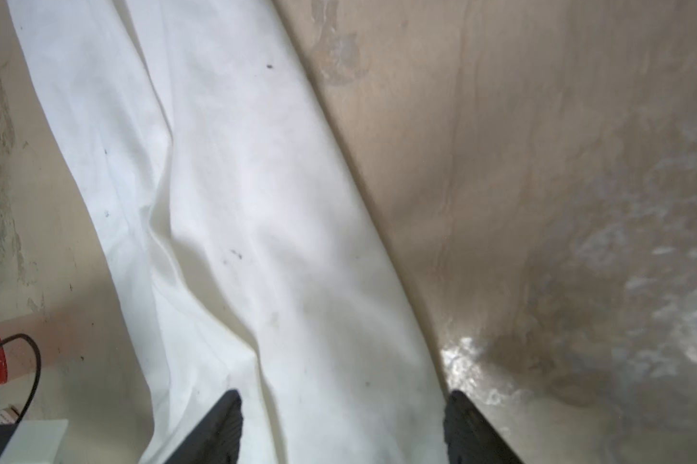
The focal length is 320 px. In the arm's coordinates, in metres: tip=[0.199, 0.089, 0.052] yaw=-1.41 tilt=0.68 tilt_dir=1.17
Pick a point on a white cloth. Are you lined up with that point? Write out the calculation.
White cloth: at (258, 288)
Where the gripper would land, going straight down: (390, 363)
Error right in the picture: about -0.063 m
Error up in the picture: about 0.018 m
Picture right, in the arm's axes = (cos(yaw), sin(yaw)) = (cos(-1.41), sin(-1.41)) = (0.160, -0.987)
Picture up, in the arm's axes = (-sin(yaw), cos(yaw)) = (0.987, 0.160)
Move = error right * picture right + error up * picture up = -0.063 * (0.160, -0.987) + 0.018 * (0.987, 0.160) = (0.008, 0.065) m
New position = tip + move = (0.199, 0.089) + (0.008, 0.065) = (0.207, 0.154) m
Length of the move = sqrt(0.008^2 + 0.065^2) = 0.065 m
Lined up (within 0.02 m)? 0.065 >= 0.02, so no
